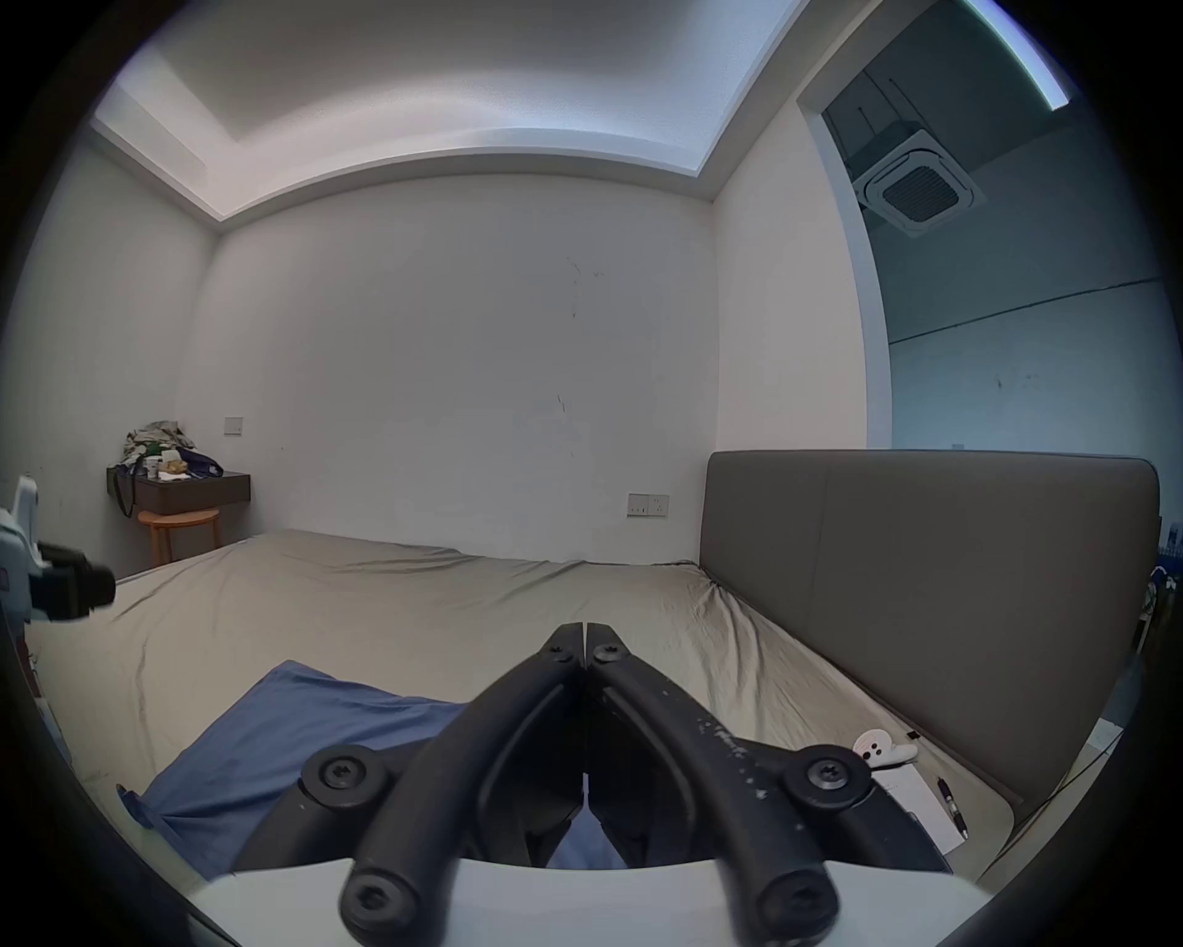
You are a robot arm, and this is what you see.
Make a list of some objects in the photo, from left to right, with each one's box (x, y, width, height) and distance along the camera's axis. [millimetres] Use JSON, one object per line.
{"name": "white wall socket", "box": [627, 493, 23, 24], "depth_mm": 1461}
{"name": "white wall socket", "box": [647, 494, 22, 23], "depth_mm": 1470}

